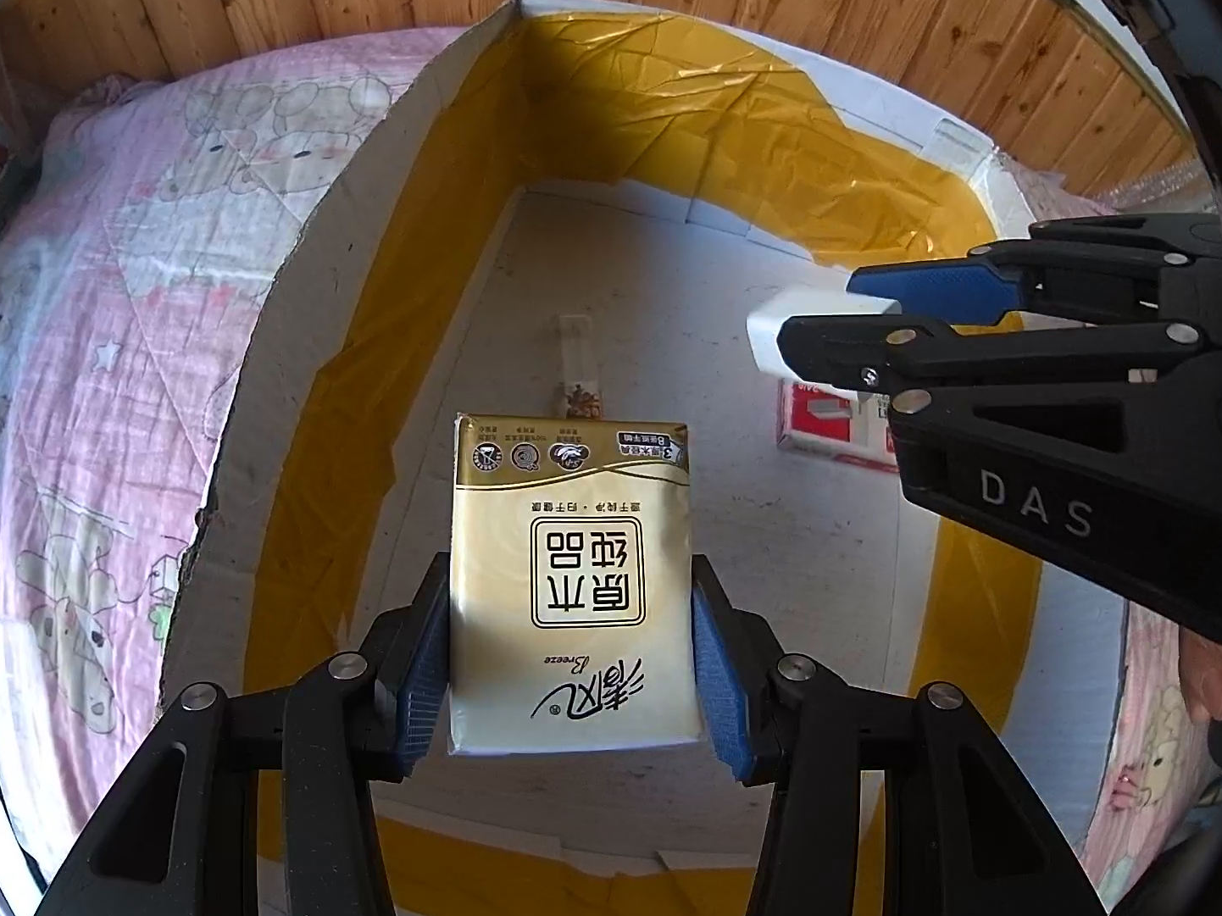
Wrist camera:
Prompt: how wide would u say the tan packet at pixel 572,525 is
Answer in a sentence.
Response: The span of the tan packet at pixel 572,525 from edge to edge is 4.9 cm.

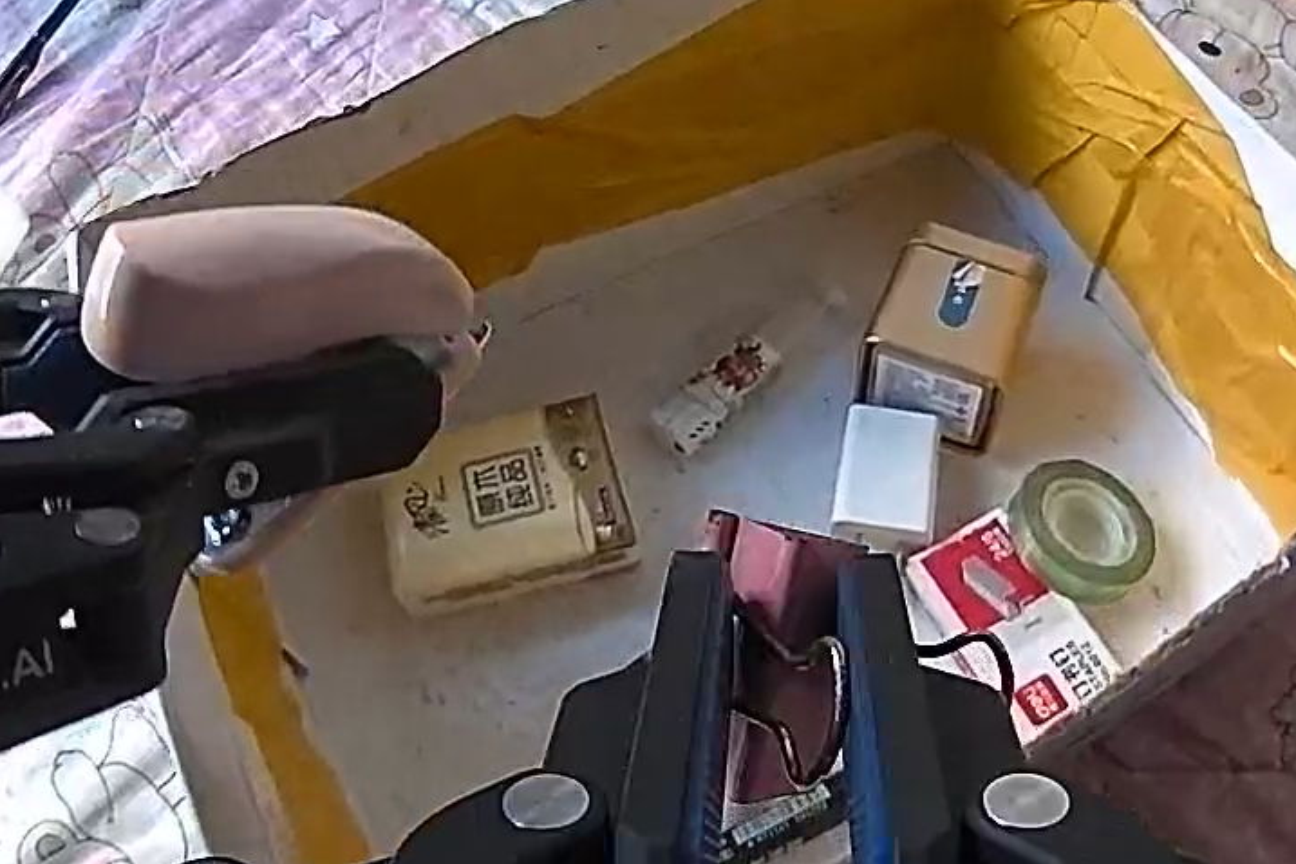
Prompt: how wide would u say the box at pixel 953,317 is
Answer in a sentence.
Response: The span of the box at pixel 953,317 from edge to edge is 4.5 cm.

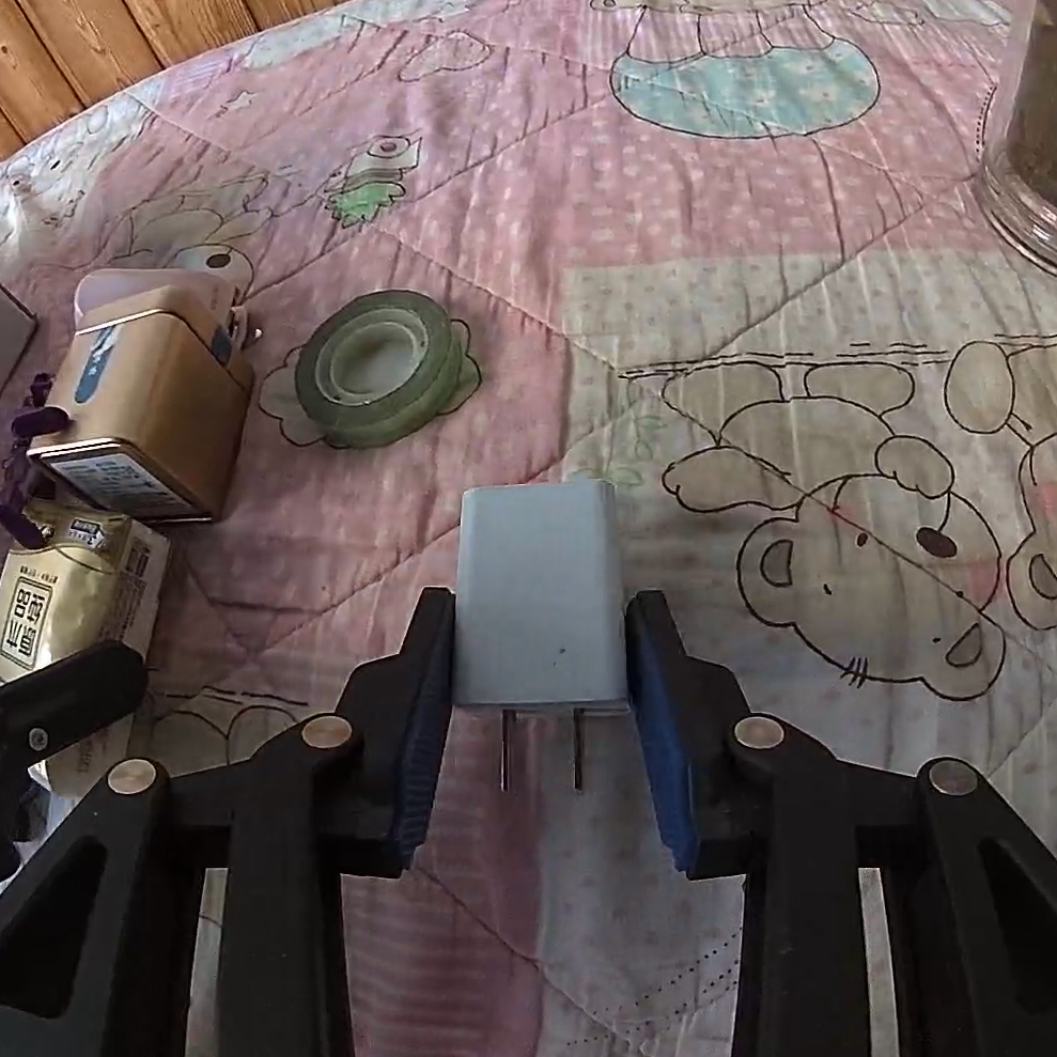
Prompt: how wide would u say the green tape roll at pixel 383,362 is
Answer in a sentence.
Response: The span of the green tape roll at pixel 383,362 from edge to edge is 4.6 cm.

